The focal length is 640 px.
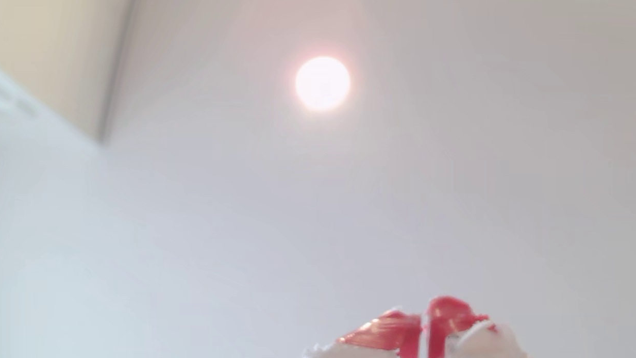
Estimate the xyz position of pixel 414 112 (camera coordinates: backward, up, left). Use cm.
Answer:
(-117.2, 12.4, -17.7)

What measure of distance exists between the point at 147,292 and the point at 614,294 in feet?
2.913

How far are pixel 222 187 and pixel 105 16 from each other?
1.334 ft

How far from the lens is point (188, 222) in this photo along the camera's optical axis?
3.838 ft

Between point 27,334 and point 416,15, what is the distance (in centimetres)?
103.3

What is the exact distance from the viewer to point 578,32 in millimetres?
1178

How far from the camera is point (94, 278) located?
1.167 m

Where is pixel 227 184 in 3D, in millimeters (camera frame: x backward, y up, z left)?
(-1177, -11, 169)

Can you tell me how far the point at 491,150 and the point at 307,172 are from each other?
1.119 ft

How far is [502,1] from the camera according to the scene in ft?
3.939

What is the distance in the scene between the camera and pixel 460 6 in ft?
3.952

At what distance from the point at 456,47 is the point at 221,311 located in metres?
0.668

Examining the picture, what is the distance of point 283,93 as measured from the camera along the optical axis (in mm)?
1199

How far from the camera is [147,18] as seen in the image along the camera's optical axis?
4.116ft

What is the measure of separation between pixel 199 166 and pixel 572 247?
0.716 meters

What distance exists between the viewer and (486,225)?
44.33 inches

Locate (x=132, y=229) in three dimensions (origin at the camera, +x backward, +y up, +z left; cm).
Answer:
(-117.7, -9.5, 35.9)

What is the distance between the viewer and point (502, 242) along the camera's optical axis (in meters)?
1.118
